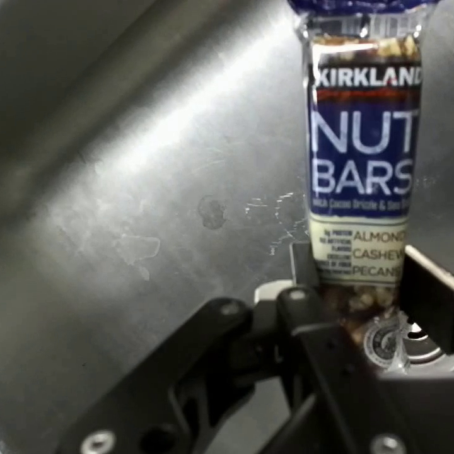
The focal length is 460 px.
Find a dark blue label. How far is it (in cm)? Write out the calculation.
Location: (365, 114)
Edge pixels: (360, 216), (365, 71)
Apparent size = sqrt((365 - 360)**2 + (216 - 71)**2) = 145 px
Actual size ~ 4.1 cm
Distance = focal length * actual size / apparent size = 460 * 4.1 / 145 = 13.0 cm
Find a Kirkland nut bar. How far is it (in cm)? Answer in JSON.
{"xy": [362, 35], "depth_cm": 11.9}
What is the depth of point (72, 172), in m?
0.319
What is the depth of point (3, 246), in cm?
30.9
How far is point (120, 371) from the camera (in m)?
0.337
